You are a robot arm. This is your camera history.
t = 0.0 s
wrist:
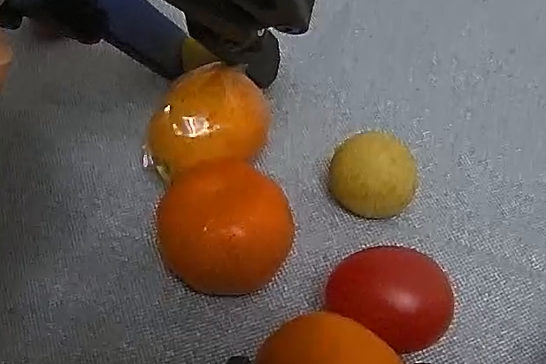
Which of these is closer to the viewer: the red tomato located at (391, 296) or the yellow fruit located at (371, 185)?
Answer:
red tomato
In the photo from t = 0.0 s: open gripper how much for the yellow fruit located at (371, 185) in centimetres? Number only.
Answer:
2.7
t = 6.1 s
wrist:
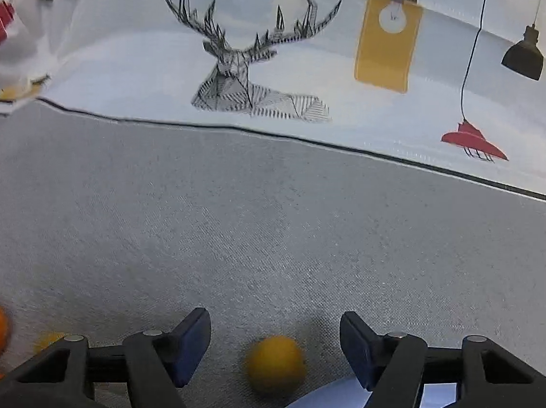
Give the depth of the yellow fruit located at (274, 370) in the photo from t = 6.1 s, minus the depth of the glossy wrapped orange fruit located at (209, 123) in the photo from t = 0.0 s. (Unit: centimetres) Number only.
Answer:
-4.6
